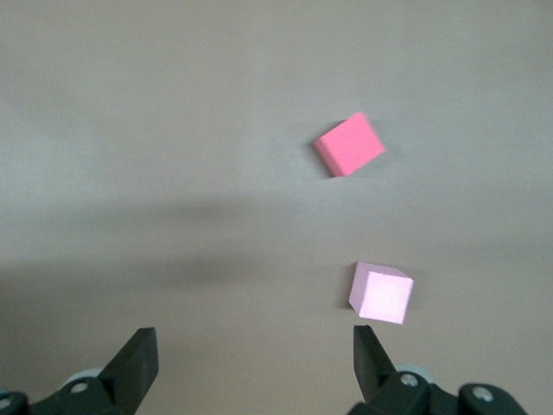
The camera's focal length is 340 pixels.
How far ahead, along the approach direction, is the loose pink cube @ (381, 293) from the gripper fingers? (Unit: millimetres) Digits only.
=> 263
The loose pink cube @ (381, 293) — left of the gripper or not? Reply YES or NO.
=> NO.
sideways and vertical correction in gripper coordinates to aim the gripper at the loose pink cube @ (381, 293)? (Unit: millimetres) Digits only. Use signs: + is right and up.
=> 147, -82
